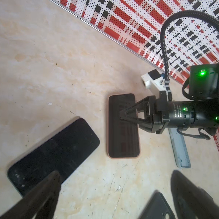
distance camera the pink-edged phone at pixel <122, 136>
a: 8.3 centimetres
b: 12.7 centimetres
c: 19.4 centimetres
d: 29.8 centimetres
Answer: d: 29.8 centimetres
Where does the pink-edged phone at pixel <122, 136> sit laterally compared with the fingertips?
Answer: 2.0 centimetres right
